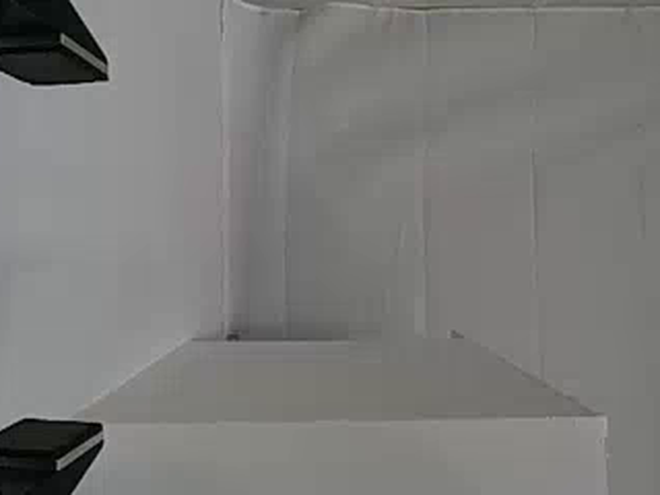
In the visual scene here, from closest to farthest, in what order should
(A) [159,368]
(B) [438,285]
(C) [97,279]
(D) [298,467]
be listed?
1. (D) [298,467]
2. (C) [97,279]
3. (A) [159,368]
4. (B) [438,285]

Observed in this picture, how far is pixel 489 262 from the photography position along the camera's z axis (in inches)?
36.28

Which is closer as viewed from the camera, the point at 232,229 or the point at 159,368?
the point at 159,368

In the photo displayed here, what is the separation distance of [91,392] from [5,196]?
0.596 feet

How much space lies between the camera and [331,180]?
0.916m

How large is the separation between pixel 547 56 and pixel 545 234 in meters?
0.373

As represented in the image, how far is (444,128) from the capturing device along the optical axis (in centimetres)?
92.6

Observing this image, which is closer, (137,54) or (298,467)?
(298,467)

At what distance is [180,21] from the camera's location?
2.091 ft

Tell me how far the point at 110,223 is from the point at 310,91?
61.4 cm

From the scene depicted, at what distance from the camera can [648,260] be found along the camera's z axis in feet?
3.059

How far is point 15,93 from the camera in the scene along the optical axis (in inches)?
11.34

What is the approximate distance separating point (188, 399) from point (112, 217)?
0.182m

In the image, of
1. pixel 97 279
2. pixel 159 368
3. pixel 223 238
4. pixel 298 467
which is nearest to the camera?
pixel 298 467

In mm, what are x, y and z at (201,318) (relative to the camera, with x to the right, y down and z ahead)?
(-202, 111, 692)

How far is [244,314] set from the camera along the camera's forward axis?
0.887 meters

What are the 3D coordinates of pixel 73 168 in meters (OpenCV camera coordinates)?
(-0.206, -0.064, 0.351)

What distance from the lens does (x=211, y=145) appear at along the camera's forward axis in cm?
78.6

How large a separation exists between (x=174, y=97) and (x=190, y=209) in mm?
158

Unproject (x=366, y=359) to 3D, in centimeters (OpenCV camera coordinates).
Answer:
(4.1, 12.8, 50.8)

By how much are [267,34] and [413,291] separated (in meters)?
0.614

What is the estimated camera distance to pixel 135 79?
47.6 centimetres

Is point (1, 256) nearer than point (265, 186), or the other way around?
point (1, 256)
